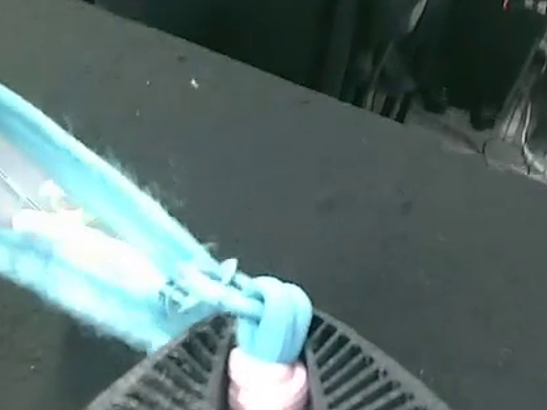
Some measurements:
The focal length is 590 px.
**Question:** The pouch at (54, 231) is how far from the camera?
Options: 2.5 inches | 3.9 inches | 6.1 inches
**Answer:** 6.1 inches

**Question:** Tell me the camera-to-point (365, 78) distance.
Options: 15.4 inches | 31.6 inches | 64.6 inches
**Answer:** 31.6 inches

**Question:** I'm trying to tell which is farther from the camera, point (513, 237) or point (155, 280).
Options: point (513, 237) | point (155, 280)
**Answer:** point (513, 237)

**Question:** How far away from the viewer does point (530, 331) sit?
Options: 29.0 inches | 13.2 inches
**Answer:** 13.2 inches

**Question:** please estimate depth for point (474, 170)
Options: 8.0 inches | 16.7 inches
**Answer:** 16.7 inches

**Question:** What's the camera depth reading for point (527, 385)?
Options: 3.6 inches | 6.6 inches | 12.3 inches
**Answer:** 12.3 inches

